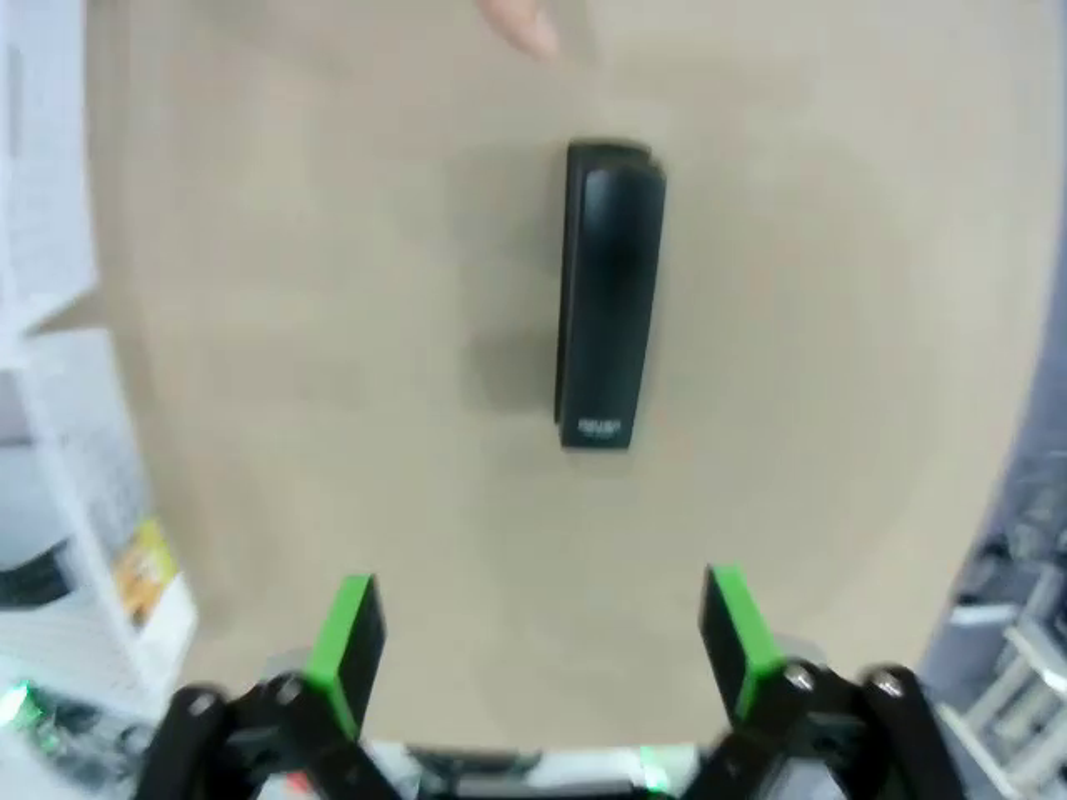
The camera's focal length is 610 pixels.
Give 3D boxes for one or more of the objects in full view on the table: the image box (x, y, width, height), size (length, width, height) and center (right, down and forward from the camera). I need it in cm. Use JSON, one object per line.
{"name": "black stapler", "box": [555, 140, 110, 310], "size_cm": [11.6, 3.1, 5.5], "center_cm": [2.5, -3.8, 22.2]}

